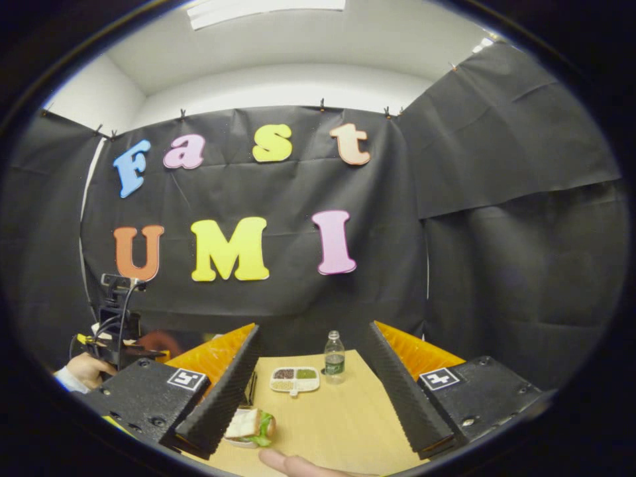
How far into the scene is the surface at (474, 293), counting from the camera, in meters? 0.642 meters
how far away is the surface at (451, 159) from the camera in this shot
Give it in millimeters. 710 millimeters
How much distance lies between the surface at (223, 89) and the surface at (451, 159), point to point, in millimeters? 1448 millimeters
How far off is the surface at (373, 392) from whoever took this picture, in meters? 0.453 meters
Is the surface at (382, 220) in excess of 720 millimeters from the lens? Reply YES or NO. YES
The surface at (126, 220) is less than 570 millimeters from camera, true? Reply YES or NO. NO
